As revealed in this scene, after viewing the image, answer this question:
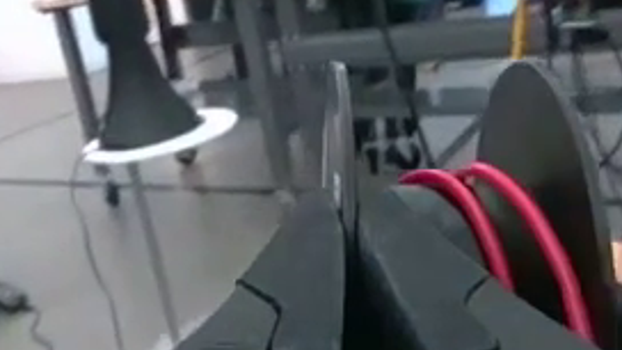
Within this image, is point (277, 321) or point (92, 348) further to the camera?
point (92, 348)

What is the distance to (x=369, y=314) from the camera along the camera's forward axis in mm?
85

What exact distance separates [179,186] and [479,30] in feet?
6.019

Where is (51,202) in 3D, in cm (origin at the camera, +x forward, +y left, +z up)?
(356.8, 126.4, -12.9)

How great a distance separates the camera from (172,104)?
6.056ft

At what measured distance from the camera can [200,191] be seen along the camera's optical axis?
3.407 metres

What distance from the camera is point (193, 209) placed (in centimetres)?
318.5

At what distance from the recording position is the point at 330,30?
8.509 feet

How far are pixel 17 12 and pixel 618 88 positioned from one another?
4.552 m

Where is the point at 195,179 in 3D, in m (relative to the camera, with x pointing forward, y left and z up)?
(3.521, 0.554, -0.016)

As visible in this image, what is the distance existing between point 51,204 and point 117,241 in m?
0.744

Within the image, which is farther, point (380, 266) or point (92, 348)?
point (92, 348)

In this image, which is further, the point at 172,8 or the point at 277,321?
the point at 172,8

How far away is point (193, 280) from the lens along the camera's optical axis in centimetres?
255.3

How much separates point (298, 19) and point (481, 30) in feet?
2.245

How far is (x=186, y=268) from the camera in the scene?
8.670 ft

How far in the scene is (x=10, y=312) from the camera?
2549 mm

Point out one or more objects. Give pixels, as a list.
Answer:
- black reel (540,213)
